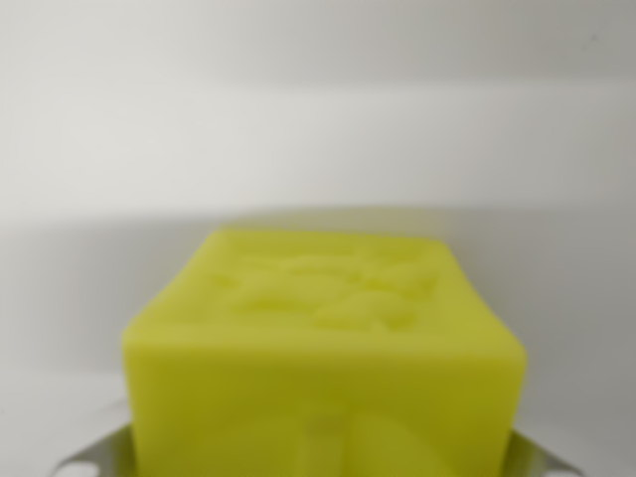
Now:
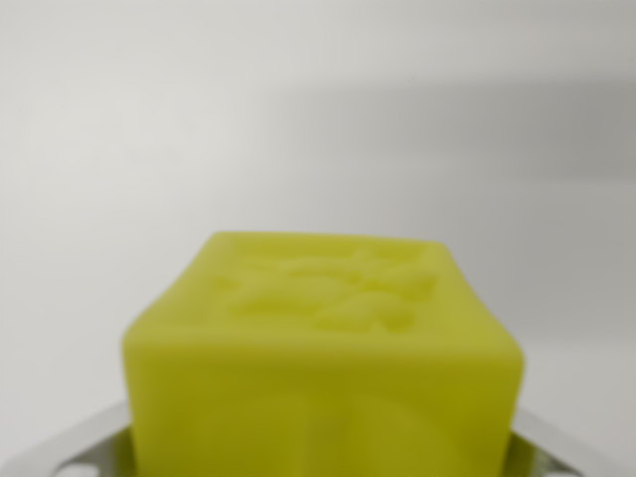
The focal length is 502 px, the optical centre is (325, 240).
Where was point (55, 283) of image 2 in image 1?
out of view
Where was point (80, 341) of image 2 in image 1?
out of view
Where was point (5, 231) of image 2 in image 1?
out of view
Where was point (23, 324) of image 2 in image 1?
out of view
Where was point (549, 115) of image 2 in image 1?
out of view
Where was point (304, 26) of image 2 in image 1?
out of view
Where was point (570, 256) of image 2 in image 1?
out of view
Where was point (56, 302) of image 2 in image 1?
out of view
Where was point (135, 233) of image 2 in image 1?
out of view
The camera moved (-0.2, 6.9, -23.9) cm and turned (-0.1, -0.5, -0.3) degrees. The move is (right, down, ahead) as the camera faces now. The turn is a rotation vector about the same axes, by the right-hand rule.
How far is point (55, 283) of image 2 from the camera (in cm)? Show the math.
In image 1: out of view, so can't triangulate
Depth by eye ~ 39.1 cm
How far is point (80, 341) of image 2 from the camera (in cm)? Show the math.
In image 1: out of view, so can't triangulate
Depth by eye ~ 40.5 cm
